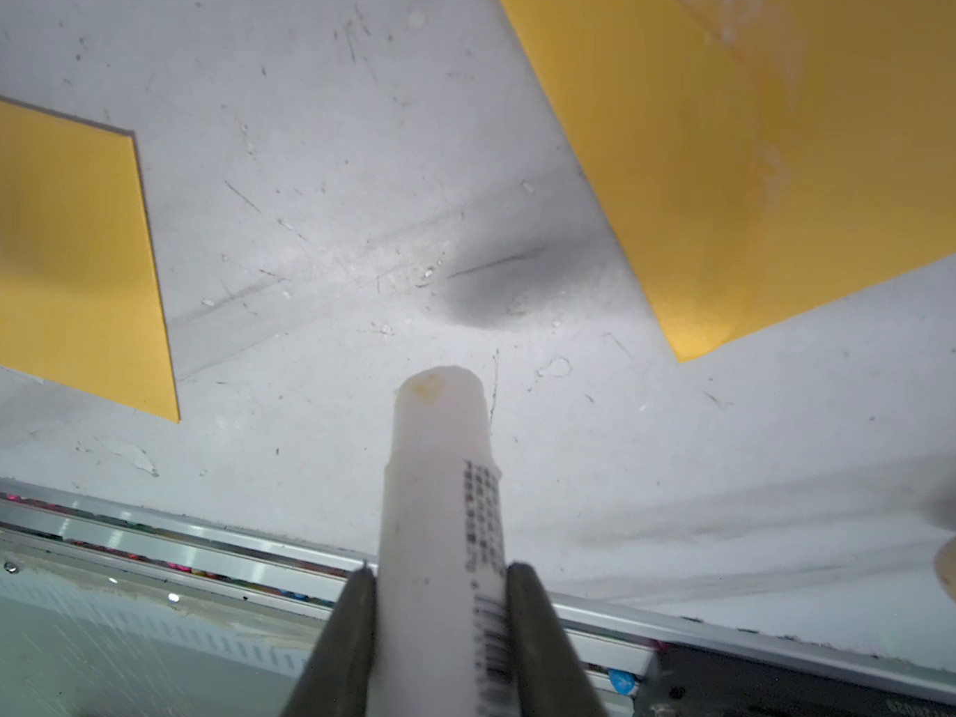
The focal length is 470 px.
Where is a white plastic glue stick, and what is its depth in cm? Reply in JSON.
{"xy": [442, 702], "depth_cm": 6.4}
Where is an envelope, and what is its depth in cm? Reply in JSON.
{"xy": [10, 191], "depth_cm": 15.7}
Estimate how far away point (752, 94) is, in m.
0.100
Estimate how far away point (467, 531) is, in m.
0.081
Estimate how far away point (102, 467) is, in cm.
22.9
